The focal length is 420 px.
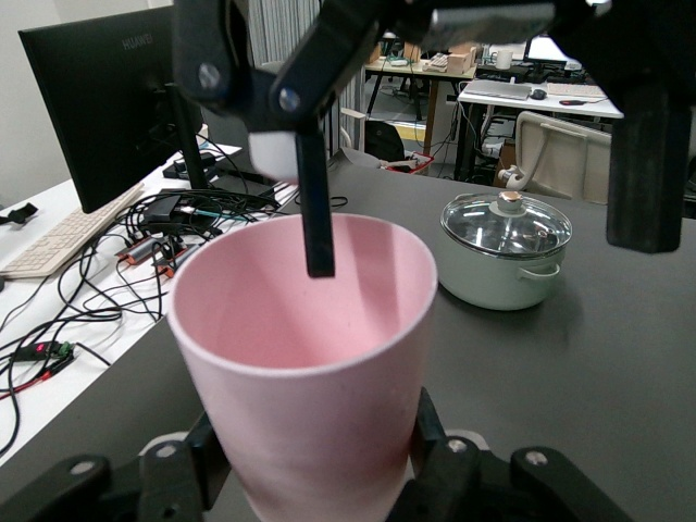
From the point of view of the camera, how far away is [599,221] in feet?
3.592

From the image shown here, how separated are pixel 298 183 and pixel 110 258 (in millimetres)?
975

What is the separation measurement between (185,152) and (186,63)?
979 millimetres

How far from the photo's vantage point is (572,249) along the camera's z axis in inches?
38.76

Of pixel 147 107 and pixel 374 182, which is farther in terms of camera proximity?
pixel 374 182

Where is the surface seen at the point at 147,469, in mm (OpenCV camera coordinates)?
(-51, 51, 105)

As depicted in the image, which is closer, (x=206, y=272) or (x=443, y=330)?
(x=206, y=272)

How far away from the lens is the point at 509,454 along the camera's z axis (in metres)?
0.577

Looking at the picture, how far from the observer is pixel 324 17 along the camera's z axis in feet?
0.350

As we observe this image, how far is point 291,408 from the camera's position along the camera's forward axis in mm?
84

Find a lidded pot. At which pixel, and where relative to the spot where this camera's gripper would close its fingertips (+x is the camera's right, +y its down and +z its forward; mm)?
[504,250], offset (273, -88, 561)

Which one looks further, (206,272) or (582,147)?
(582,147)

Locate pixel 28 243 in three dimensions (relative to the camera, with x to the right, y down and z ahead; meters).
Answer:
(-0.771, -0.054, 0.998)

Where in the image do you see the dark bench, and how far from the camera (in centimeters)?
(608, 371), 69.3 centimeters

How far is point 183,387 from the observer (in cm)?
66.3

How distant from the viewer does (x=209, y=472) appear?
127 mm

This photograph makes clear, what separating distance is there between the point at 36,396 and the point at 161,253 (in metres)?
0.373

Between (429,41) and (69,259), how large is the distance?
1.045 metres

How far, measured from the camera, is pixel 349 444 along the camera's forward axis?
9.5 centimetres
